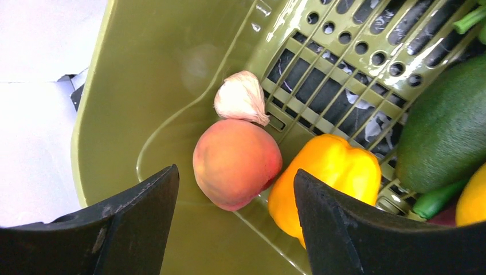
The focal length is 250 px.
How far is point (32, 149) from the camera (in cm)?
35.3
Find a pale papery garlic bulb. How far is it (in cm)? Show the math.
Pixel: (238, 99)
Opposite edges: (217, 91), (263, 100)
Size in the image = √((263 - 217)² + (100 - 91)²) = 47 px
Actual size ≈ 3.9 cm
Depth = focal length × actual size / size in the image = 250 × 3.9 / 47 = 20.7 cm
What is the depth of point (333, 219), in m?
0.082
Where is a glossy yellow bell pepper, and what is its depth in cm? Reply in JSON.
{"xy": [340, 163], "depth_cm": 16.6}
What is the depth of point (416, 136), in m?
0.156
